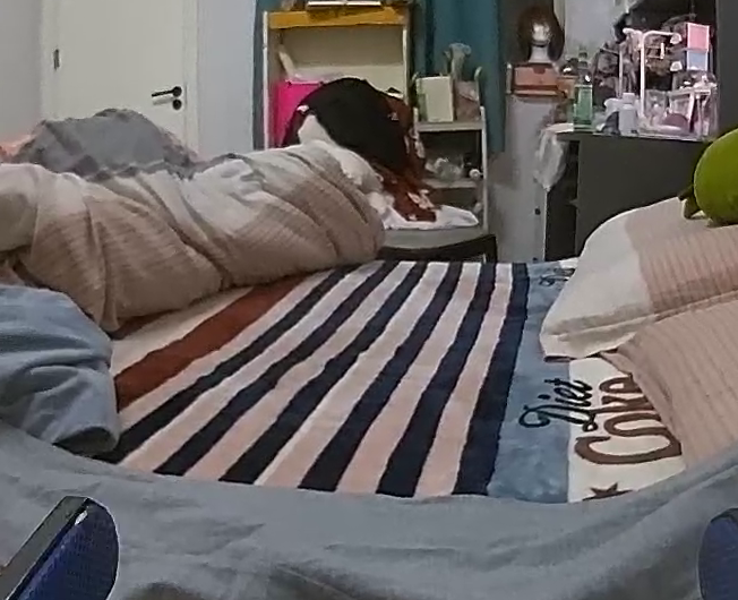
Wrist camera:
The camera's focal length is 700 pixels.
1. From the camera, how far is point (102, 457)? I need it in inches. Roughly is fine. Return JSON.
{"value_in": 24}
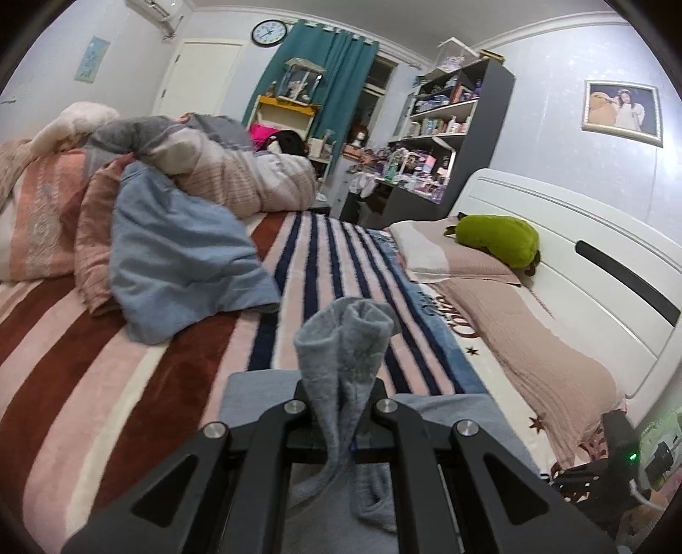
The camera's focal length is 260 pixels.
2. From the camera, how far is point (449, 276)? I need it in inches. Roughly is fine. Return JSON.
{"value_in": 33}
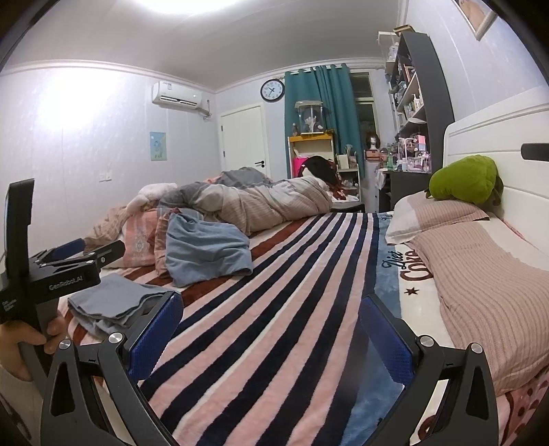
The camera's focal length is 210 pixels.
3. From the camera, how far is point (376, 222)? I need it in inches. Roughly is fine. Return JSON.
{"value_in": 41}
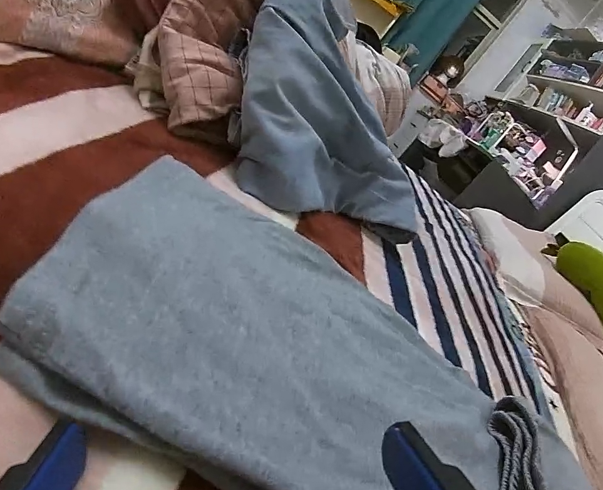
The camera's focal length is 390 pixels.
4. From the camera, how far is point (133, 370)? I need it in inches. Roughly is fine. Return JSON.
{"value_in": 4}
